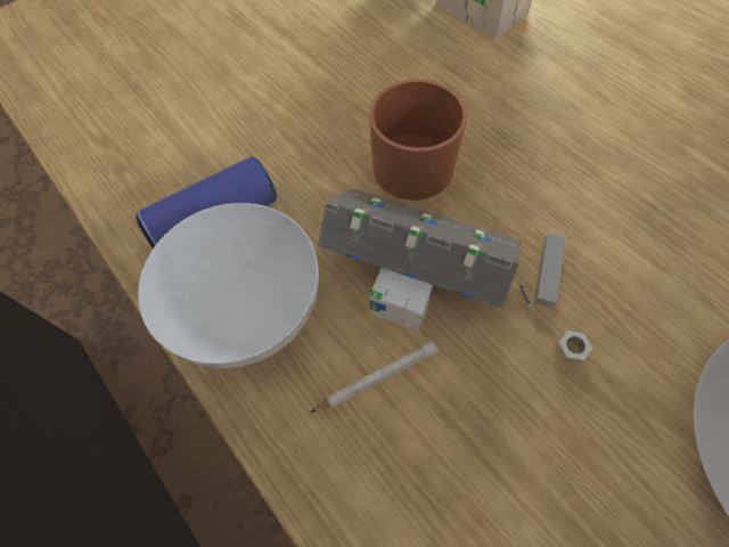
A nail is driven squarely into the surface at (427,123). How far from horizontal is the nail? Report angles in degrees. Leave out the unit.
2
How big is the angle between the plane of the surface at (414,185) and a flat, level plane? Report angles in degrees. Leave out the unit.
88
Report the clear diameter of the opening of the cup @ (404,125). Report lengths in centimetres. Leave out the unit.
8.8
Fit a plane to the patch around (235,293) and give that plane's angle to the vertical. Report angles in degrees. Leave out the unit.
90
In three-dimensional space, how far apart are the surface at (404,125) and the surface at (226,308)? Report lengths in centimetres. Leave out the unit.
28.1
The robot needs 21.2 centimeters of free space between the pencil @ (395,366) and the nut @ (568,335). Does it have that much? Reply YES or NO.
NO
